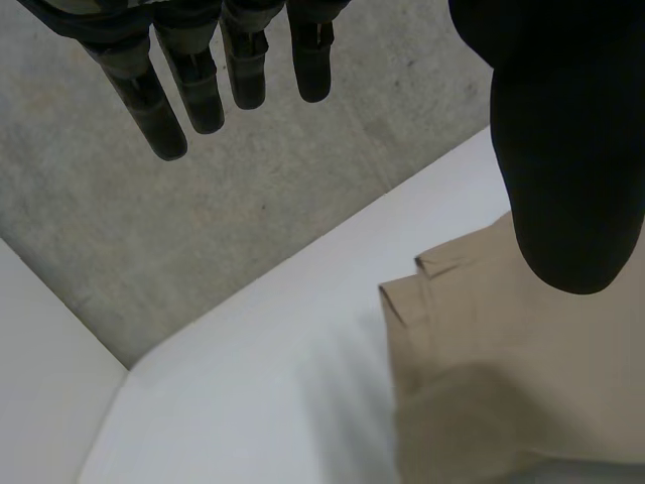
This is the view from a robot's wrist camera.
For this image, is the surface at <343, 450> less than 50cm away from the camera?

yes

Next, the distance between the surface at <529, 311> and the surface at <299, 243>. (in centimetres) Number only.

47.8

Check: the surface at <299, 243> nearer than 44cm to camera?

no

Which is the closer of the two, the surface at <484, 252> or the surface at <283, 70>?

surface at <484, 252>

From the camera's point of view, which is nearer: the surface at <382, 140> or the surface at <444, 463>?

surface at <444, 463>

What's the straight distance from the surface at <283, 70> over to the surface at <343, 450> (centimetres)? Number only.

56.5

